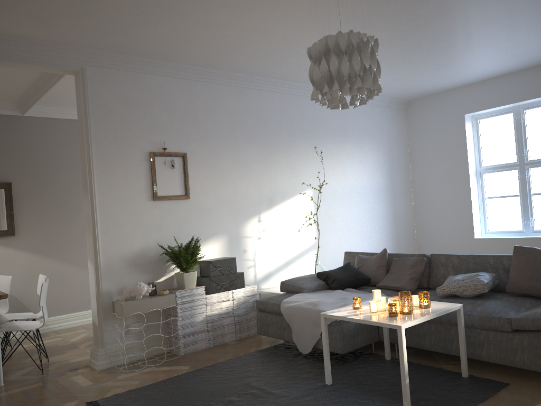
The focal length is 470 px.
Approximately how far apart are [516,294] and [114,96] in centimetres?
385

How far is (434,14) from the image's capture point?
3.92 meters

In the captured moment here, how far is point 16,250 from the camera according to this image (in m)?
5.62

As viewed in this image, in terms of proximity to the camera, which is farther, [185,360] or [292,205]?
[292,205]

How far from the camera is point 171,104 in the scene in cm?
466

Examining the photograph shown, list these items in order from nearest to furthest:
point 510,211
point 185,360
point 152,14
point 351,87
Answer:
1. point 351,87
2. point 152,14
3. point 185,360
4. point 510,211

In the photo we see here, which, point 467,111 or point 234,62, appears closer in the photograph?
point 234,62

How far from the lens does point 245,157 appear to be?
521 centimetres

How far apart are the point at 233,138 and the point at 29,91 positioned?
7.46 feet

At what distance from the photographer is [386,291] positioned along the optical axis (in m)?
4.37

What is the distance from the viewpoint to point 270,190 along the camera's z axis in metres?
5.40

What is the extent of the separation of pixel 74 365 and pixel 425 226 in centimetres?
510

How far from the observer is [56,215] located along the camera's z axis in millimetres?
5928

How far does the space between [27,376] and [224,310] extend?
70.5 inches

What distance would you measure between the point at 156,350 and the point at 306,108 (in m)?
3.34

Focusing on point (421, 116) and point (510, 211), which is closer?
point (510, 211)

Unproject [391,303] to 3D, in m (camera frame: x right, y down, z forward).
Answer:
(0.80, 0.61, 3.07)

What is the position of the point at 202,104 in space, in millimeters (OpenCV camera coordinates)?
(-714, -1099, 4886)

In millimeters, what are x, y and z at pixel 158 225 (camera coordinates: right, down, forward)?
(-1073, 150, 4500)

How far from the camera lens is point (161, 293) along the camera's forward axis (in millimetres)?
4199

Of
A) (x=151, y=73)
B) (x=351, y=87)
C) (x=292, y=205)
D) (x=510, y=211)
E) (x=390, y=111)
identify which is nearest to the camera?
(x=351, y=87)

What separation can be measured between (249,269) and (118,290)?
1474 millimetres

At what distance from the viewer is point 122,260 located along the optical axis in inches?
168
